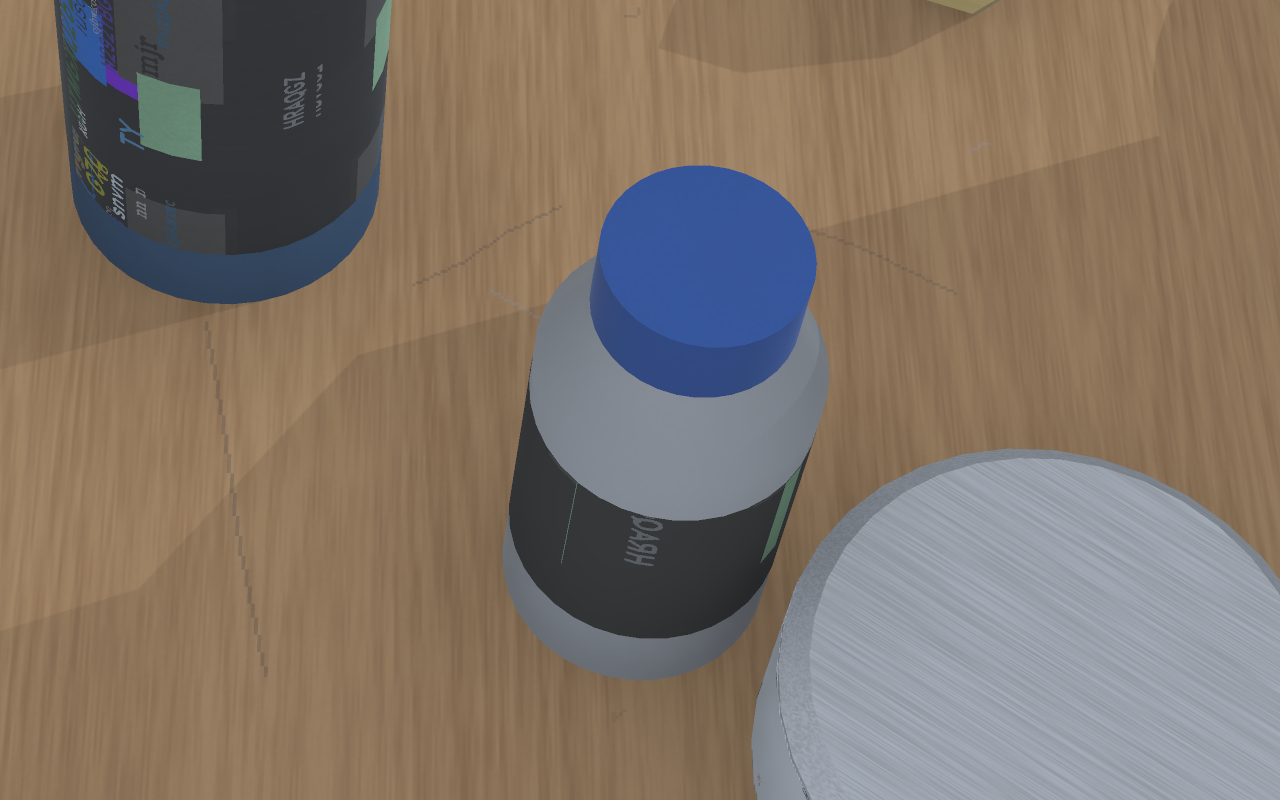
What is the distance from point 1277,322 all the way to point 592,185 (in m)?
0.123

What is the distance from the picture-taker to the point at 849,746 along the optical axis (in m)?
0.415

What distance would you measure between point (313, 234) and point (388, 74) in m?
0.049

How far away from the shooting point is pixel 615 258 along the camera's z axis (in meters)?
0.389

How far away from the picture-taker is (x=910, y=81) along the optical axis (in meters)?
0.525

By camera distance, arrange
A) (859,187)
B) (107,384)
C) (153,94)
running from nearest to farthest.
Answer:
1. (153,94)
2. (107,384)
3. (859,187)

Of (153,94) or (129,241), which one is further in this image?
(129,241)

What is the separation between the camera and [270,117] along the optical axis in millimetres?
441

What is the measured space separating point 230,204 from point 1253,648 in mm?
174

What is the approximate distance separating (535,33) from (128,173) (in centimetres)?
9.4

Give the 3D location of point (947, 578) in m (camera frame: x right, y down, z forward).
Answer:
(0.046, 0.027, 0.432)

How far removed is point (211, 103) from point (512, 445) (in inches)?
3.13

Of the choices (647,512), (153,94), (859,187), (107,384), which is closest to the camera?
(647,512)

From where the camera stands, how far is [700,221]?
1.292 feet

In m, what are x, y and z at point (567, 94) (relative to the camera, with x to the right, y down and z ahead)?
(-0.013, -0.055, 0.514)

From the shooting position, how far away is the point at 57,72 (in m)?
0.504

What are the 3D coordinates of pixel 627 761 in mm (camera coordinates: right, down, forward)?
(-2, 57, 448)

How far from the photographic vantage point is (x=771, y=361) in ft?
1.290

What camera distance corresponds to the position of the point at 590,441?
1.323 ft

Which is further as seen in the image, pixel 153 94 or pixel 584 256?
pixel 584 256

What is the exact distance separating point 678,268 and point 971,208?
0.135m

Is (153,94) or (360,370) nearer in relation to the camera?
(153,94)

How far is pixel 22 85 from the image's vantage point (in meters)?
0.502
